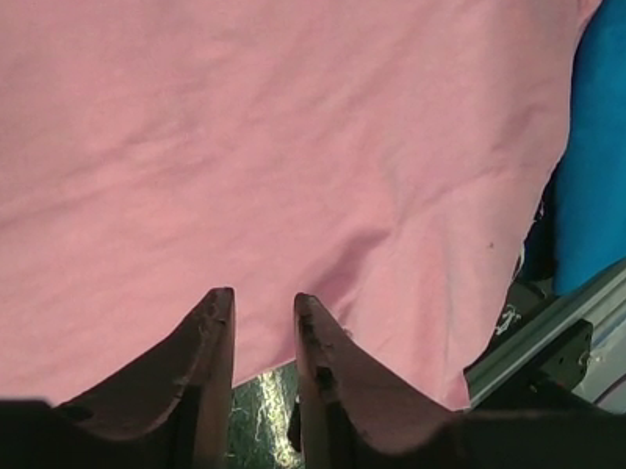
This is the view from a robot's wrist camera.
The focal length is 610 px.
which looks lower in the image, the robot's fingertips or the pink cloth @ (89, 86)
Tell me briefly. In the image, the robot's fingertips appear lower than the pink cloth @ (89, 86).
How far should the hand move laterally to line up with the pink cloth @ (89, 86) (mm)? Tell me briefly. Best guess: 61 mm to the left.
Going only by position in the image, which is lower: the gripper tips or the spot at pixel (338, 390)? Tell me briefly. In the image, the spot at pixel (338, 390) appears lower than the gripper tips.
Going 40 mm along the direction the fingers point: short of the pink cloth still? Yes
